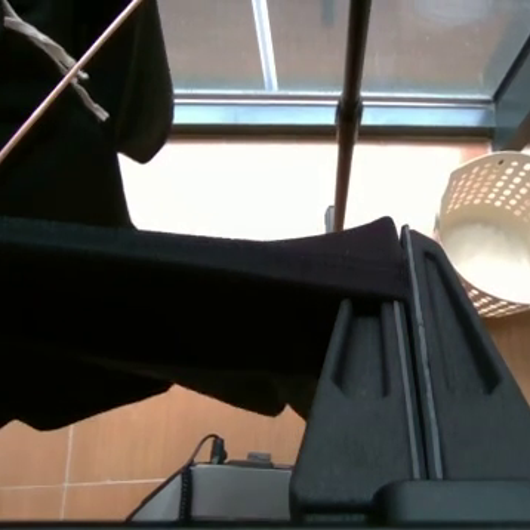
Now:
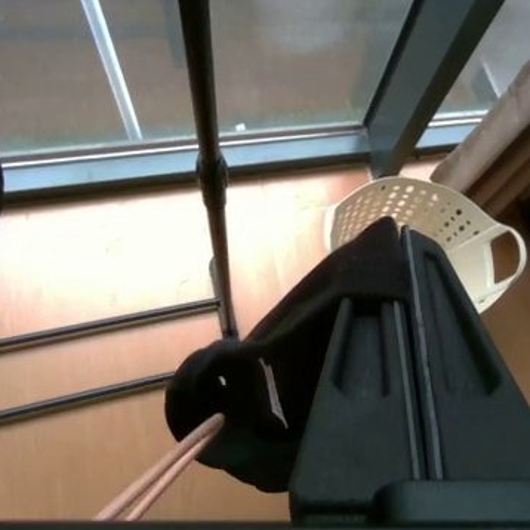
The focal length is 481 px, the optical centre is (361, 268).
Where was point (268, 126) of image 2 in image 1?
[399, 91]
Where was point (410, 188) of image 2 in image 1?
[528, 166]
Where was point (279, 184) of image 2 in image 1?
[399, 147]
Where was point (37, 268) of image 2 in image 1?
[184, 193]
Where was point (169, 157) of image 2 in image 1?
[305, 109]
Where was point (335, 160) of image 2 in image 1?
[458, 131]
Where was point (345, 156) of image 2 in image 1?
[469, 128]
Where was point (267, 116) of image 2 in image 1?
[399, 81]
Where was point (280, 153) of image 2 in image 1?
[406, 118]
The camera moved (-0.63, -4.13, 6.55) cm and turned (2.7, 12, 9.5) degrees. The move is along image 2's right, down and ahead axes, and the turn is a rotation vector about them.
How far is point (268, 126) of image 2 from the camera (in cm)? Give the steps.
Match in image 1: (399, 91)
Lens distortion: small
Without the rotation = (399, 91) rotated by (-2.7, -12, -9.5) degrees = (271, 119)
Shift in y = 119 - 126 = -7 px, too small to triangulate
Estimated depth ≈ 136.1 cm
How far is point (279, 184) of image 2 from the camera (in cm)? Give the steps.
Match in image 1: (399, 147)
Lens distortion: small
Without the rotation = (399, 147) rotated by (-2.7, -12, -9.5) degrees = (280, 174)
Shift in y = 174 - 184 = -10 px
Pixels from centre = 174 - 268 = -94 px
Depth = (focal length · move down - pixels from centre · move ahead) / shift = (481 · (-4.13) - (-94) · 6.55) / (-10) = (-1986.53 - (-615.7)) / (-10) = -1370.83 / (-10) = 137.1 cm
